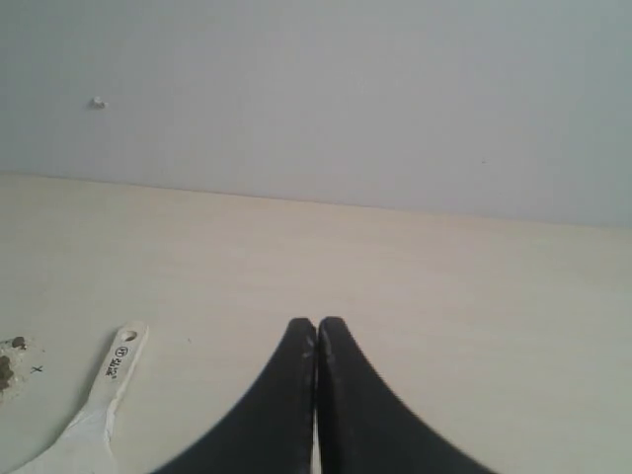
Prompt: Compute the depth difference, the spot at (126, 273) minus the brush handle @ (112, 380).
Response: 0.139 m

